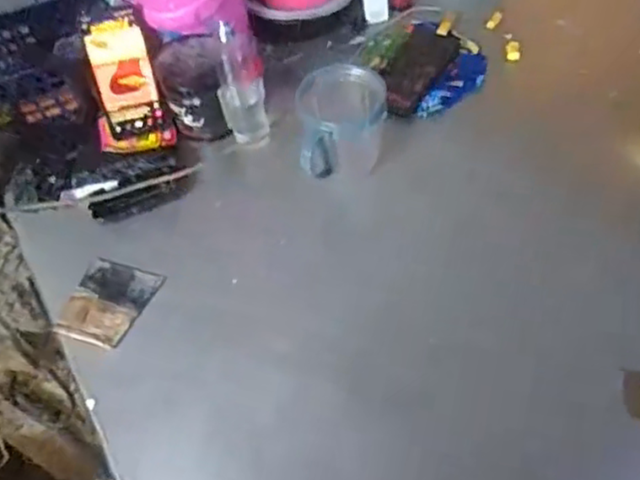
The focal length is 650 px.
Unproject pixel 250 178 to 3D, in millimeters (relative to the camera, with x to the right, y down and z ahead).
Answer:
(-94, -83, 887)

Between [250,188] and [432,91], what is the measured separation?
29.4 centimetres

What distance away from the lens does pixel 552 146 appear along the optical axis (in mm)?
957

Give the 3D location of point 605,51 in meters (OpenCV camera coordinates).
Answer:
(0.435, -0.287, 0.970)

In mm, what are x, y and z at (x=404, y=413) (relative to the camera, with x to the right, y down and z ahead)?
(86, 176, 660)

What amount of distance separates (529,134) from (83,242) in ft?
2.14

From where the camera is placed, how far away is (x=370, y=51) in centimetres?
99.5

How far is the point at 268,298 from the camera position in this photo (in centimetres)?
77.7

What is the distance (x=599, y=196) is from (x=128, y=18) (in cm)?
69.1

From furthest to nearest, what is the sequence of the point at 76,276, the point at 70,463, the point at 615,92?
the point at 70,463, the point at 615,92, the point at 76,276

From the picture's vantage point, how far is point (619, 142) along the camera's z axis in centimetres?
90.7

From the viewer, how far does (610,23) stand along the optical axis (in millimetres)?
998

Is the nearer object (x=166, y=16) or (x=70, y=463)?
(x=166, y=16)

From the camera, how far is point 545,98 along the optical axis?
3.177ft

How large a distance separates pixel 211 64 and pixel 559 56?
529 mm

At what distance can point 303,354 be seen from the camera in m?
0.72

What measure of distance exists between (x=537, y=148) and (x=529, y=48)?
6.44 inches

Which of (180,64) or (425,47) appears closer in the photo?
(180,64)

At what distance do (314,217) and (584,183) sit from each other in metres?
0.40

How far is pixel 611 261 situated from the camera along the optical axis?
897 millimetres

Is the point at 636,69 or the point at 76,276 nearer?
the point at 76,276

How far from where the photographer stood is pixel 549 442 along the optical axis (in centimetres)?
61.7

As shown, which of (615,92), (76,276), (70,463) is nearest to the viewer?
(76,276)
